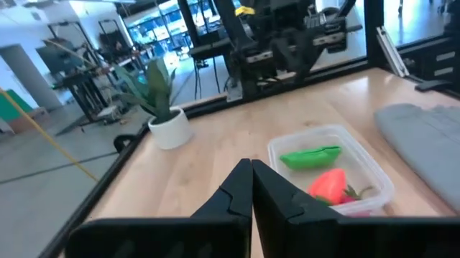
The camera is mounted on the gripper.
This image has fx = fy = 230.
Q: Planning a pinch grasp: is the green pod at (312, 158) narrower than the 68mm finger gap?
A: yes
